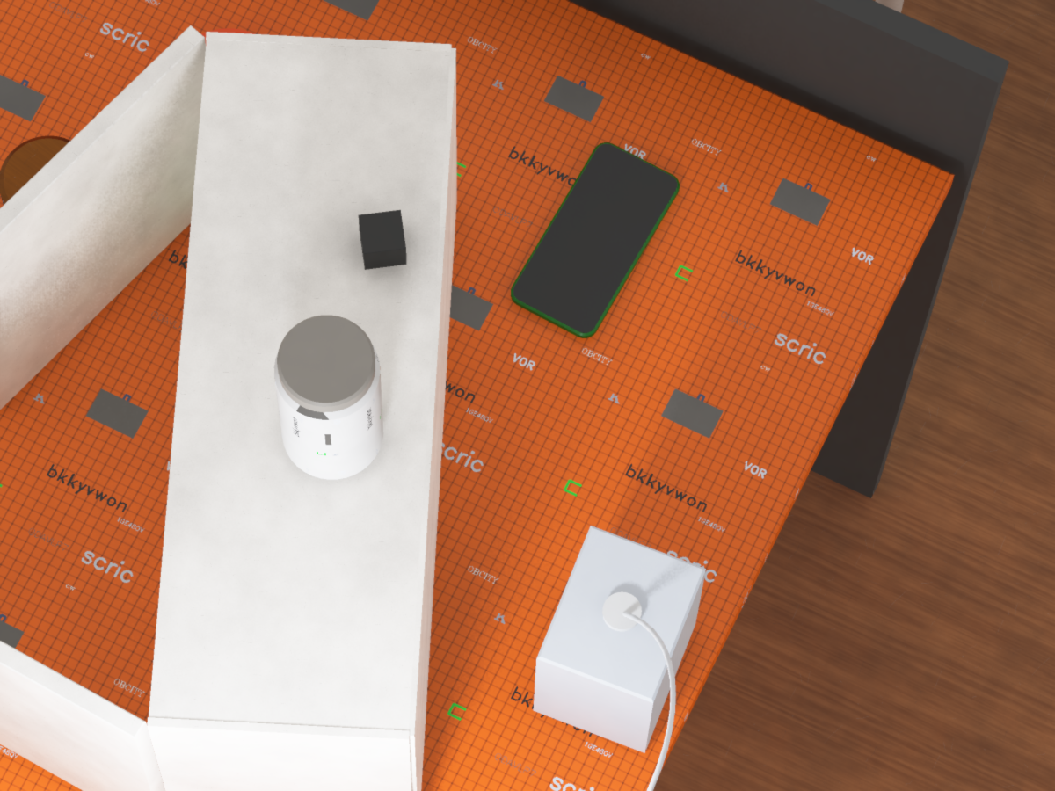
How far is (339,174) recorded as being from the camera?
2788 mm

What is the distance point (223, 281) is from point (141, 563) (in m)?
0.314

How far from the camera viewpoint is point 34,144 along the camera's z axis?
2.977 m

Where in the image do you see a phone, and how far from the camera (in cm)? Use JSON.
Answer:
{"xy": [594, 240], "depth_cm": 306.7}

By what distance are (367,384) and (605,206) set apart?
54.4cm

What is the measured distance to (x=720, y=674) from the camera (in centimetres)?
382.3

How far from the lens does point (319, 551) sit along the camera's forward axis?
2.691 m

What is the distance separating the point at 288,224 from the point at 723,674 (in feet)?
3.861

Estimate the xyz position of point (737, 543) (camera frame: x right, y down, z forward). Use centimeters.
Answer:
(16.0, 11.3, 299.2)

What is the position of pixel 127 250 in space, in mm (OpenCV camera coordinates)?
(-307, -111, 3000)

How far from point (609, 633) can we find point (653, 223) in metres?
0.401

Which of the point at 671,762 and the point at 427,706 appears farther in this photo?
the point at 671,762

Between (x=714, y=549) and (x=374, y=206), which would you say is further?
(x=714, y=549)

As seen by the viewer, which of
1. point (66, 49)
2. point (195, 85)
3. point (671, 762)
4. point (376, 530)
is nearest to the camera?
point (376, 530)

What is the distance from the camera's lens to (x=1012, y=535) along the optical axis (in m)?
3.876

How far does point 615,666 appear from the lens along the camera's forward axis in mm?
2809

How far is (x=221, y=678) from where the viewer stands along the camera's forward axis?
2.659 meters

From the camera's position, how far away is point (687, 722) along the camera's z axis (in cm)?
380.6
